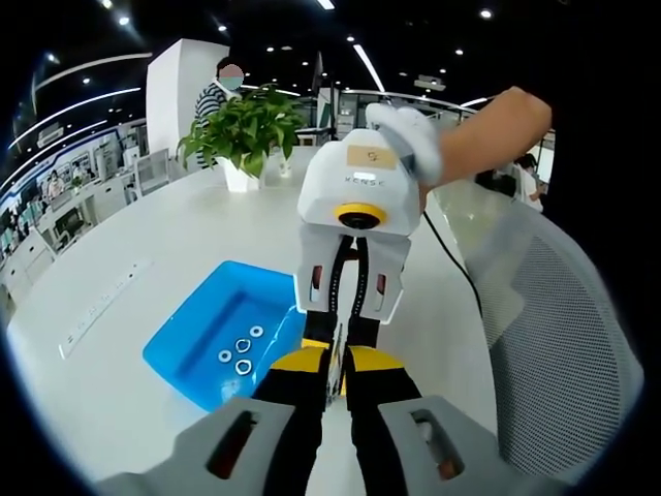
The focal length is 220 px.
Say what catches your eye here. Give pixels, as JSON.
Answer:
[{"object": "grey mesh chair", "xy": [563, 342]}]

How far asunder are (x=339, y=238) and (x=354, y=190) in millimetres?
64

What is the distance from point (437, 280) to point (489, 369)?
168 millimetres

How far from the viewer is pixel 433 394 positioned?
0.167m

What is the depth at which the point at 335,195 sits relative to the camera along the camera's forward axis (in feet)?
0.339

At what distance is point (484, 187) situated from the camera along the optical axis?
3955mm

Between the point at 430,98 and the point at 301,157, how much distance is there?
568.8cm

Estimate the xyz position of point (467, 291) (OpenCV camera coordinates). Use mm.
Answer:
(210, 69, 294)

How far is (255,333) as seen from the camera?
0.226 meters

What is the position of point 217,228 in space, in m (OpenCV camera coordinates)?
(-0.262, -0.044, 0.438)

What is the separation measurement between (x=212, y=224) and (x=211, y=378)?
378mm

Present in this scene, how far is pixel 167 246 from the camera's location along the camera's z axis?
0.370 metres

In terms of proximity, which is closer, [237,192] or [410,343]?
[410,343]

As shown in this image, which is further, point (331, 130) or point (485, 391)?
point (331, 130)

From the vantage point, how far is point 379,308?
151 millimetres

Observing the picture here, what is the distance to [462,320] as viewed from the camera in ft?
0.808

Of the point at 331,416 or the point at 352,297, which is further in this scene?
the point at 352,297

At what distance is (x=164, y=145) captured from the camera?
84.25 inches
